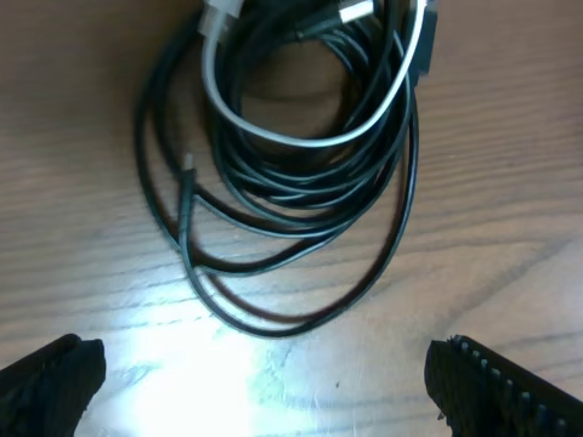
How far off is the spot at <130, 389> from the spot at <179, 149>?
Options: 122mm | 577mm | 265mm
122mm
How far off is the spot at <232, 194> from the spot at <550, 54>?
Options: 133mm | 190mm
190mm
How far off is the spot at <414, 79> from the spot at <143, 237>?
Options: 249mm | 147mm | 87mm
147mm
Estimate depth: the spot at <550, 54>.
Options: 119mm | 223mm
223mm
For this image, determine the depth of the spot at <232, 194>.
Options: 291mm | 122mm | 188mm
188mm
